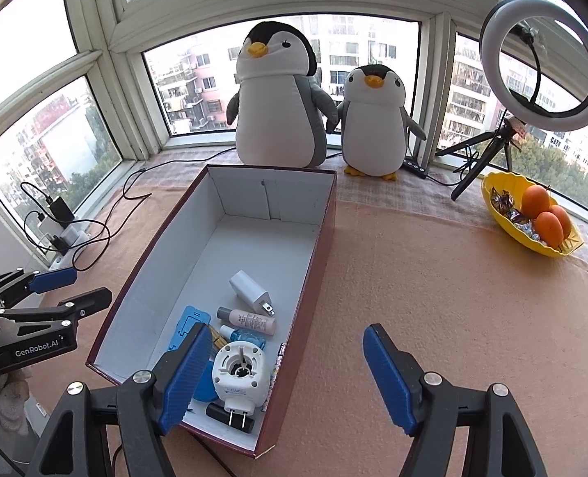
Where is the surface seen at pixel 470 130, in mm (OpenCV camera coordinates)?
(389, -249, 422)

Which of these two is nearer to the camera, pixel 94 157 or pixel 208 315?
pixel 208 315

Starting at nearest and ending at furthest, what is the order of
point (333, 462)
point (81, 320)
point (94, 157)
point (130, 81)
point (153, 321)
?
1. point (333, 462)
2. point (153, 321)
3. point (81, 320)
4. point (130, 81)
5. point (94, 157)

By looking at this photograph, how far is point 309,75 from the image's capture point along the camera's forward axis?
0.378m

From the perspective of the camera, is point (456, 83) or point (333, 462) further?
point (456, 83)

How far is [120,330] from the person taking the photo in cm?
21.3

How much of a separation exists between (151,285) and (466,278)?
42.5 centimetres

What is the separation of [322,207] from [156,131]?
1.806 feet

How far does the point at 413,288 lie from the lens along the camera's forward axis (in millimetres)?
306

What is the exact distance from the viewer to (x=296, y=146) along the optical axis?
0.440 m

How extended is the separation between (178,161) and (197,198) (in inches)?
12.80

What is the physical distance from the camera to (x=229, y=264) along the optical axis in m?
0.355

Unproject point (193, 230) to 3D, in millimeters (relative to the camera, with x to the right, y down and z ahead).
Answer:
(-143, -13, 342)

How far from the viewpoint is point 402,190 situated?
43.9 centimetres

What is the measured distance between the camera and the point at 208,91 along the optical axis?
535 mm

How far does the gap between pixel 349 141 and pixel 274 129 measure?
0.135 meters

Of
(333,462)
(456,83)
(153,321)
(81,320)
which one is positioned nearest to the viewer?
(333,462)

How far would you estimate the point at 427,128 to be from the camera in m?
0.427

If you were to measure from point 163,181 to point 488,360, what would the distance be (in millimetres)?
696

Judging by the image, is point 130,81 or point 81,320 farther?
point 130,81

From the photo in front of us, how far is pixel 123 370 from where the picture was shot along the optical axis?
0.212 m

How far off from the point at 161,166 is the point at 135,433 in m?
0.661

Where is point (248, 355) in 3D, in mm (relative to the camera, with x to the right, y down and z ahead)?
(-43, 111, 221)
